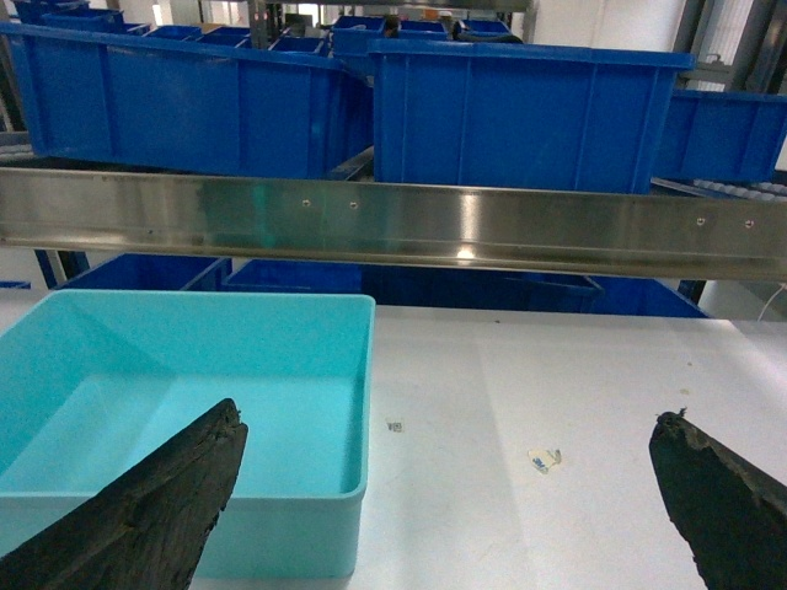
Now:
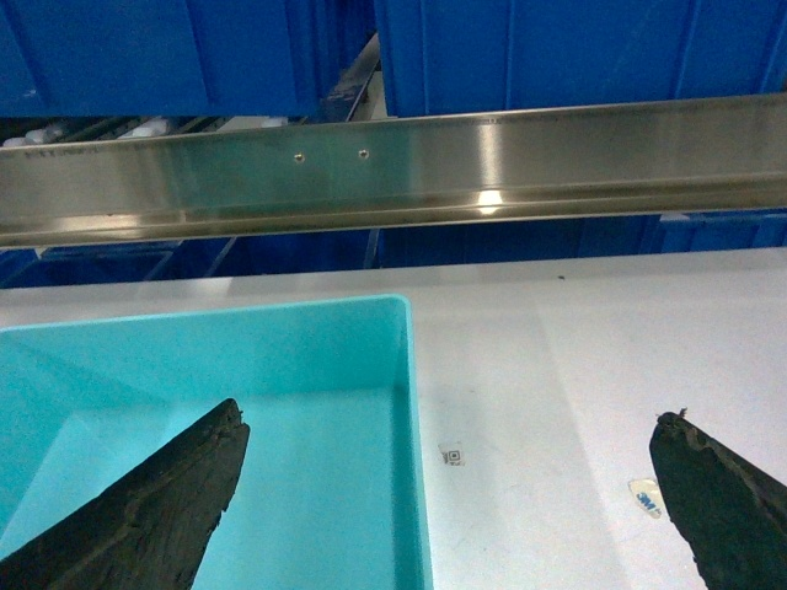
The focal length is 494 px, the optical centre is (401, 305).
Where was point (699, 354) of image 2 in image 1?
[594, 378]
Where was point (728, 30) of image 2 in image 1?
[608, 150]
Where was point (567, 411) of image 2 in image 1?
[488, 405]
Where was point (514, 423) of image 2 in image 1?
[446, 409]
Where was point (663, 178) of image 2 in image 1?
[571, 248]
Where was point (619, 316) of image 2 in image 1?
[537, 349]
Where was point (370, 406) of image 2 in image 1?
[335, 389]
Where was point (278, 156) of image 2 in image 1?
[288, 201]
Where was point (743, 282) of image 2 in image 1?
[635, 336]
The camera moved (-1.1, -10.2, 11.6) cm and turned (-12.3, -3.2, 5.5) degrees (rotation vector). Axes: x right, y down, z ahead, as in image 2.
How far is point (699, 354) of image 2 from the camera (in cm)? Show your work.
Match in image 1: (594, 378)
Lens distortion: small
Corrected for the turn = (594, 378) rotated by (12.3, 3.2, -5.5) degrees = (627, 251)
Parallax in y = 251 - 354 = -103 px
Pixels from centre = 251 - 305 = -54 px
Depth = (focal length * move down - pixels from centre * move ahead) / parallax = (494 * (-10.2) - (-54) * 11.6) / (-103) = (-5038.8 - (-626.4)) / (-103) = -4412.4 / (-103) = 42.8 cm
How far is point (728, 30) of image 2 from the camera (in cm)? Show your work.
Match in image 1: (608, 150)
Lens distortion: small
Corrected for the turn = (608, 150) rotated by (12.3, 3.2, -5.5) degrees = (642, -7)
Parallax in x = 642 - 728 = -86 px
Pixels from centre = 642 - 401 = 241 px
Depth = (focal length * move right - pixels from centre * move ahead) / parallax = (494 * (-1.1) - 241 * 11.6) / (-86) = (-543.4 - 2795.6) / (-86) = -3339 / (-86) = 38.8 cm
